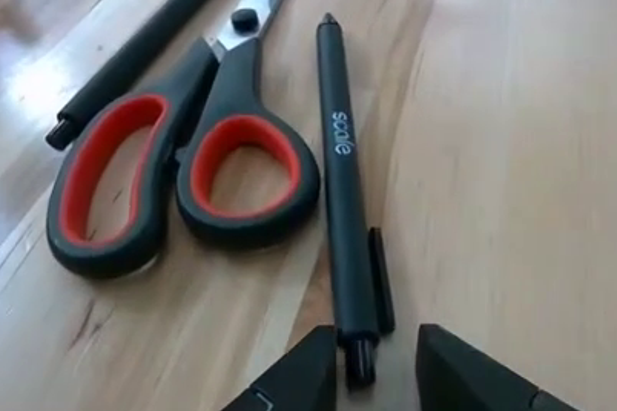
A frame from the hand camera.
Q1. Would lining up on the black pen mean heading right?
A1. Nope

Q2. How far past the fingertips, in the pointing direction, is the black pen?
A2. 4.1 centimeters

